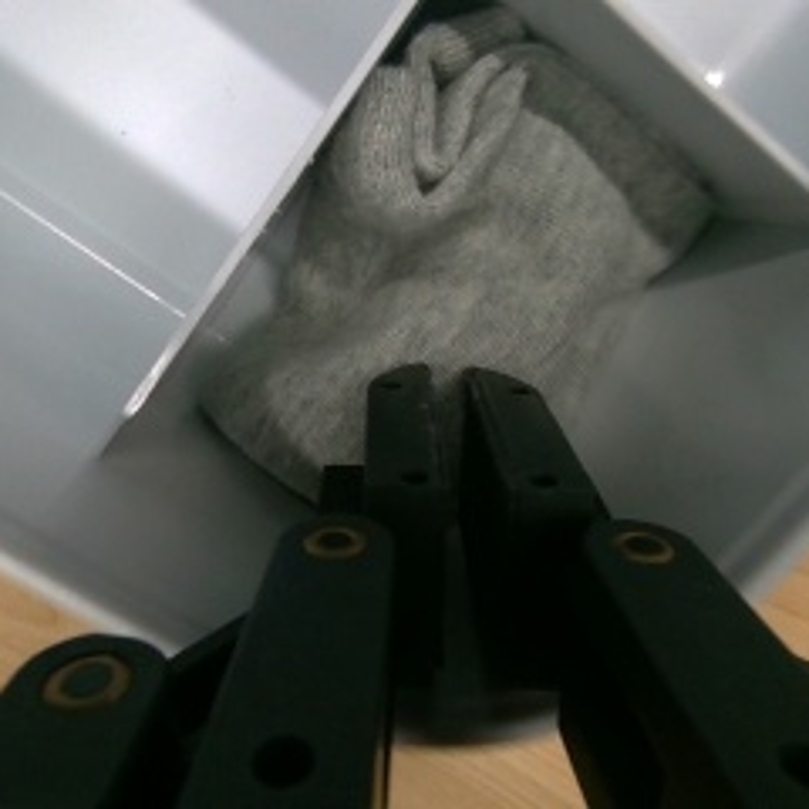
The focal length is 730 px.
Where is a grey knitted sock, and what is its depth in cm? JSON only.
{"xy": [503, 207], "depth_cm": 12.2}
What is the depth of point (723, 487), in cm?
8.5
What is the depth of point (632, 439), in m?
0.096
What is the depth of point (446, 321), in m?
0.111
